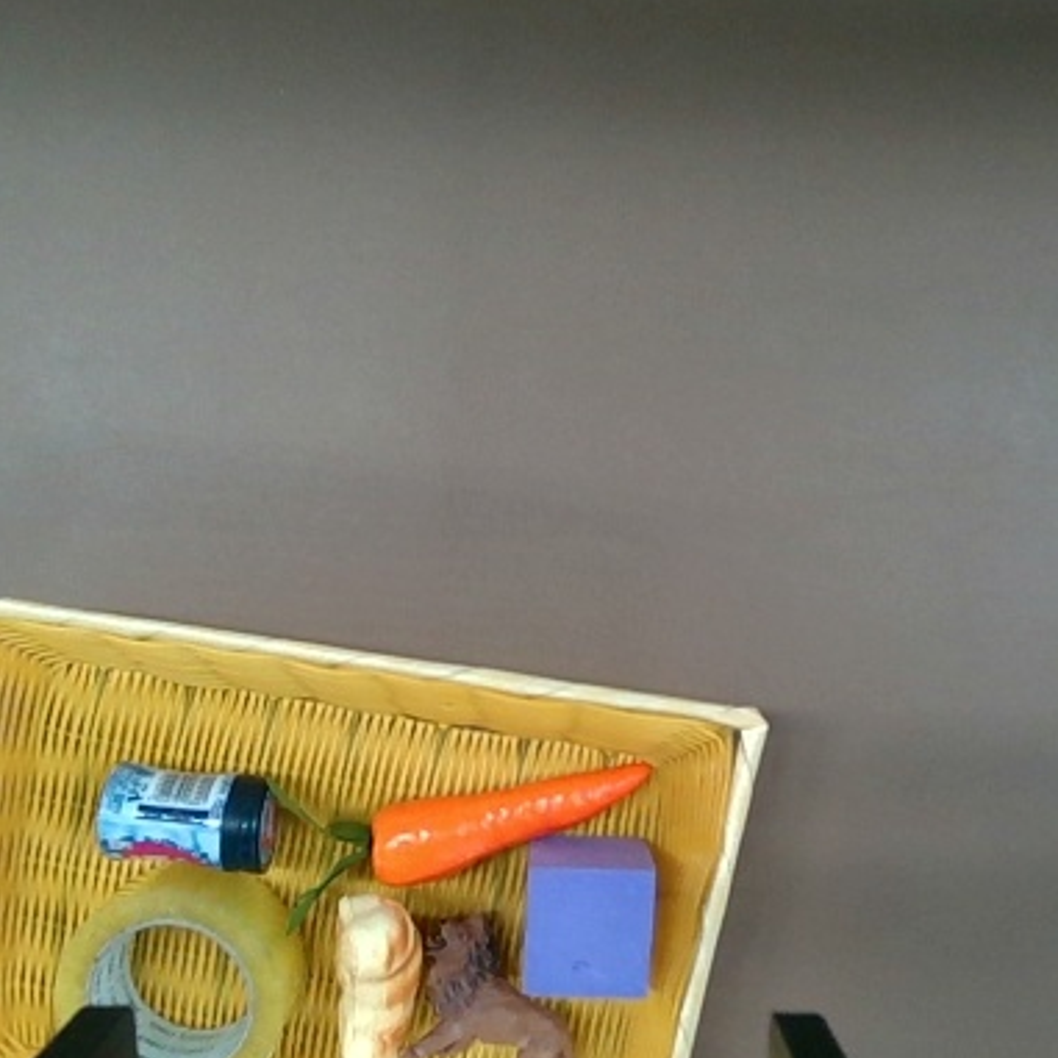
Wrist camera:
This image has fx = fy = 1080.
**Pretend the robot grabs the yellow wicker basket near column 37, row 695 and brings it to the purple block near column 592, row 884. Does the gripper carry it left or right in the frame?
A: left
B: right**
B

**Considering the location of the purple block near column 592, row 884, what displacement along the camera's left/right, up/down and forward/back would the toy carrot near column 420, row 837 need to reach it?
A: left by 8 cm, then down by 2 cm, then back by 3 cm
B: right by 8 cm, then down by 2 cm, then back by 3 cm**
B

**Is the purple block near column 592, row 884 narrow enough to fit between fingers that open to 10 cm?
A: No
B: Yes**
B

